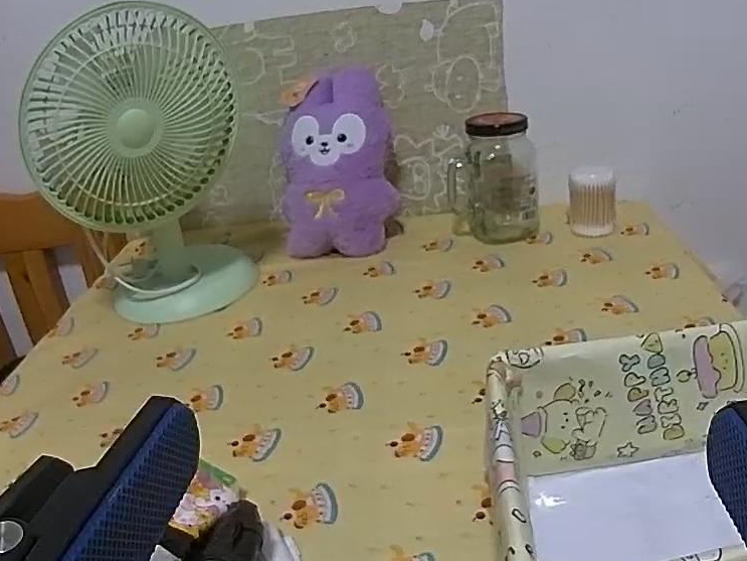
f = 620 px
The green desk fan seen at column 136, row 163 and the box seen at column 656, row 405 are 46.4 cm apart.
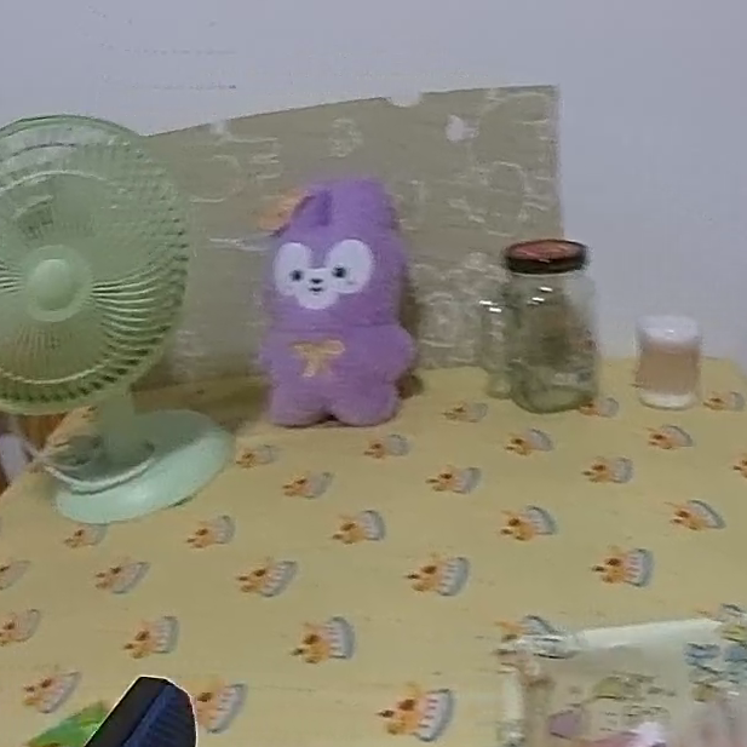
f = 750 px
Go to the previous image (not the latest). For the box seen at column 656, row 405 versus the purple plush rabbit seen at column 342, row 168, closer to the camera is the box.
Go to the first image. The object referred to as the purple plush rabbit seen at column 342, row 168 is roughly 22.9 cm long.
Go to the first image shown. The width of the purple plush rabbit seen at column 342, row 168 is 13.5 cm.
